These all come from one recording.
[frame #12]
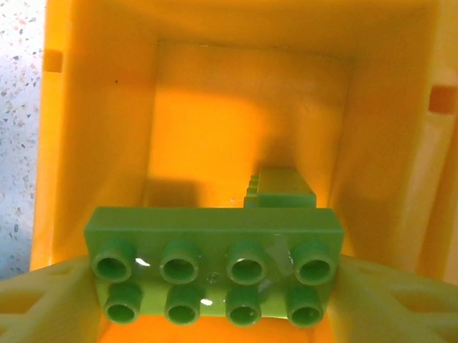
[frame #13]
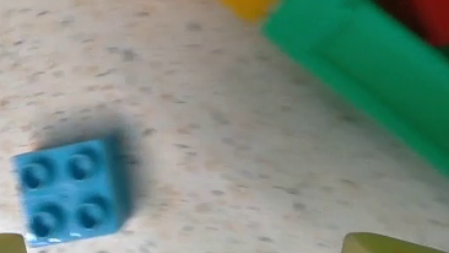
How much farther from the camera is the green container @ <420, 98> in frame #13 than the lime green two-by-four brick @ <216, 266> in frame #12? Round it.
5 centimetres.
